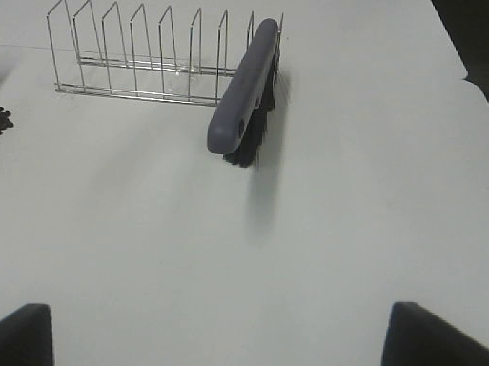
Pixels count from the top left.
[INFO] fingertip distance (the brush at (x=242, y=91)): 34.9 centimeters.
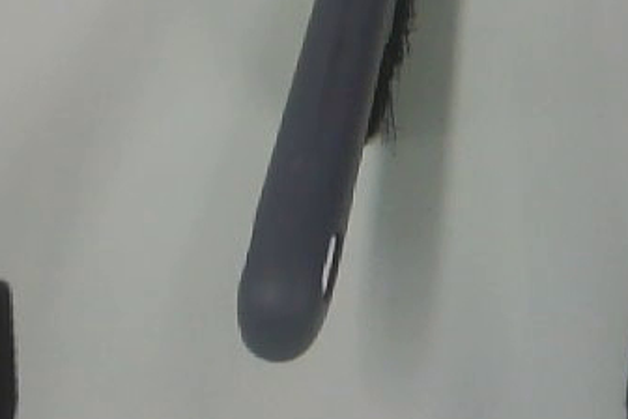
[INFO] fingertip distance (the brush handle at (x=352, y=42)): 21.4 centimeters.
